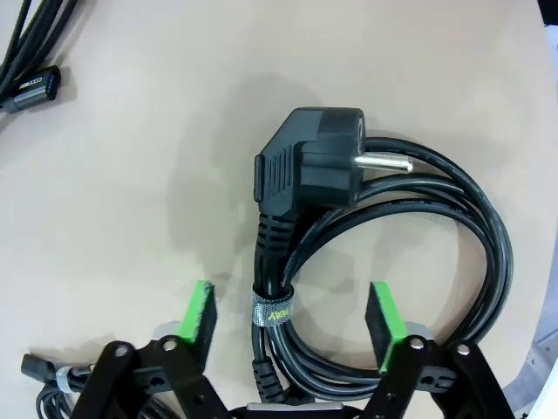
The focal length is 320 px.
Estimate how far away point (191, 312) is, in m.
0.115
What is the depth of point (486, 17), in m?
0.110
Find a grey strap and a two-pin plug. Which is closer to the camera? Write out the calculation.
Grey strap: at (272, 307), depth ≈ 13.7 cm
Two-pin plug: at (314, 170), depth ≈ 10.8 cm
Compare the depths: 10.8 < 13.7
Answer: two-pin plug
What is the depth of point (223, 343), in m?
0.167
